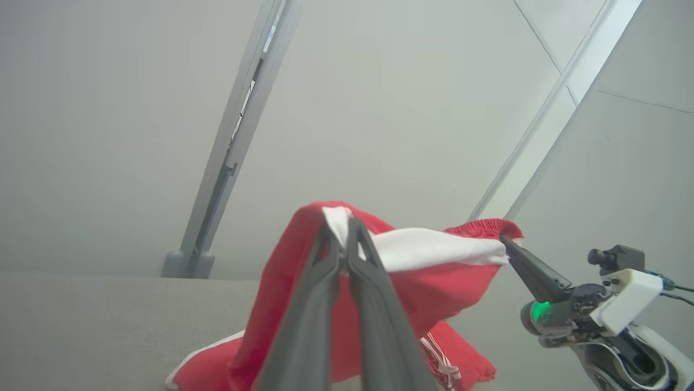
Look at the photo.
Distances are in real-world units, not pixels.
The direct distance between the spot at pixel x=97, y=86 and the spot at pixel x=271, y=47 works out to 12.1 inches.
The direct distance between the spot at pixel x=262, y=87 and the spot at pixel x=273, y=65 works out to 2.0 inches.
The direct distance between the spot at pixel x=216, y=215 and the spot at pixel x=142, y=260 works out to 7.6 inches.
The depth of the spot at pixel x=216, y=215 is 26.0 inches.
